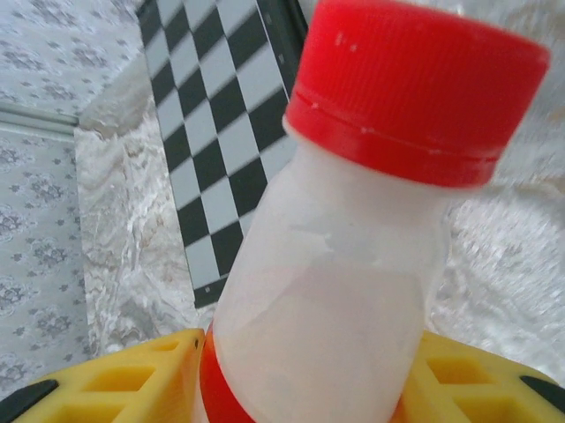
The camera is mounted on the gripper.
Of the spot at pixel (18, 194) and the spot at pixel (172, 226), is the latter farther from the camera? no
Of the spot at pixel (192, 35) and the spot at pixel (85, 337), is the latter farther from the camera? yes
Of the spot at pixel (218, 25) and the spot at pixel (512, 196), is the latter farther from the camera? no
What distance separates the spot at pixel (302, 189) from the camera (m)? Answer in a sentence. The distance between the lens and the spot at pixel (302, 189) is 0.065 metres.
Work out how far the spot at pixel (302, 189) is from the spot at pixel (218, 25). Give it in m. Answer in a sentence. distance from the spot at pixel (302, 189) to the spot at pixel (218, 25) is roughly 0.305 metres
